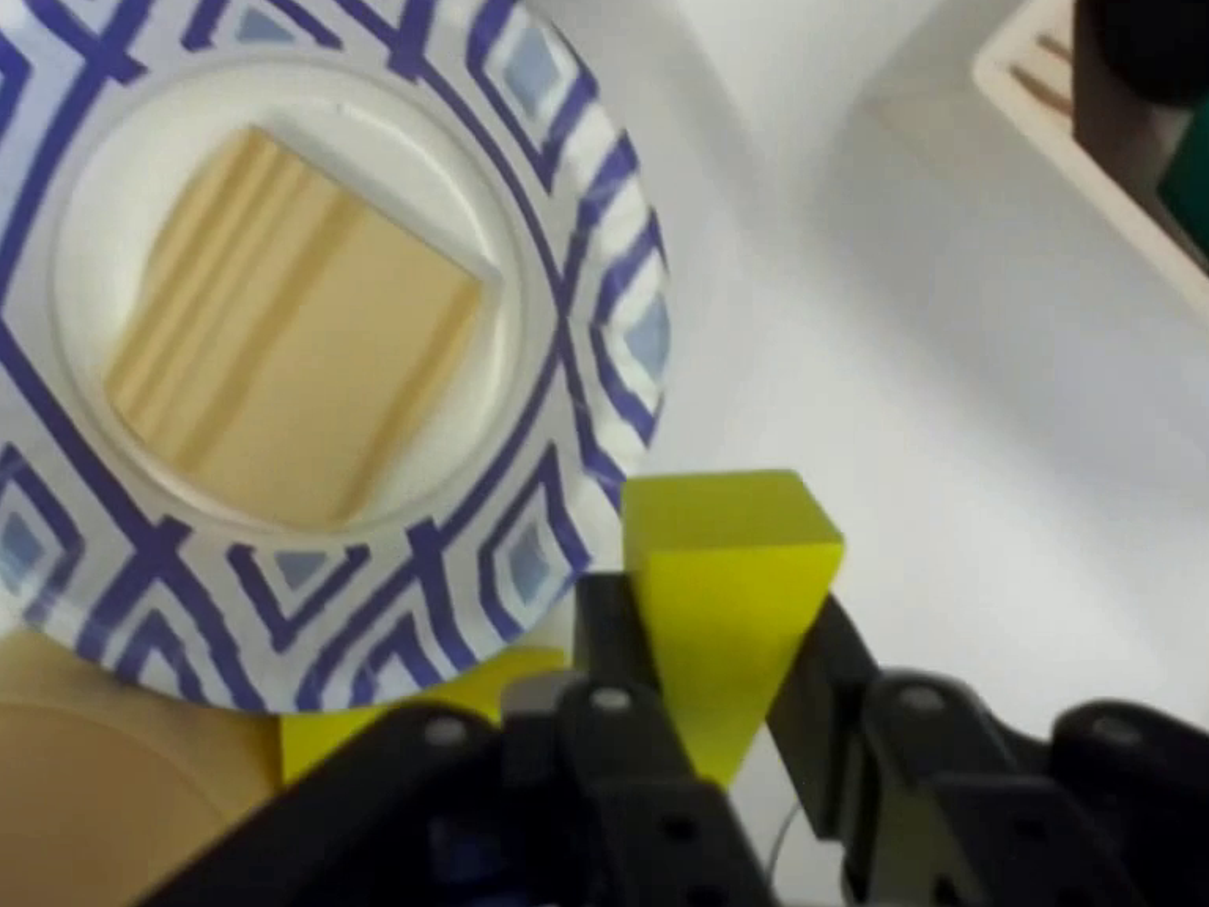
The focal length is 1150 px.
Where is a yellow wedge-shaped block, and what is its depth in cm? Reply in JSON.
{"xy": [731, 537], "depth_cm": 14.9}
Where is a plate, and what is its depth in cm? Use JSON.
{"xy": [262, 619], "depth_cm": 23.4}
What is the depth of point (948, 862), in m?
0.097
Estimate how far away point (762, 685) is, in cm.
15.7
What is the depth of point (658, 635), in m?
0.151
